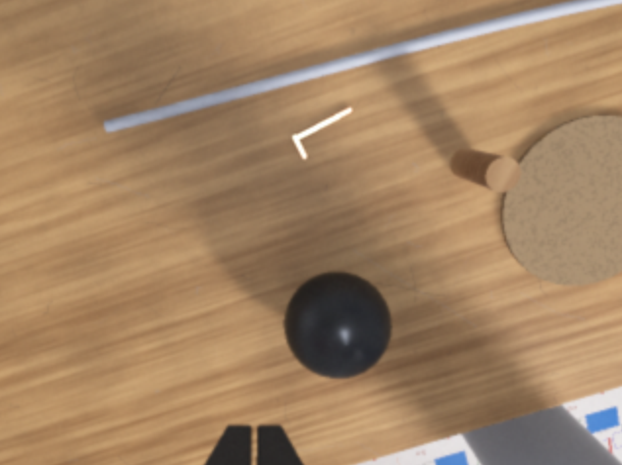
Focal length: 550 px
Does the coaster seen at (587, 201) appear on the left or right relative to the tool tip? Right
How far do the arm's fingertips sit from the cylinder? 0.211 metres
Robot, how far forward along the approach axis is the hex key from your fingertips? 0.214 metres
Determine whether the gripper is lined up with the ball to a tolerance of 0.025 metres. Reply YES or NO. NO
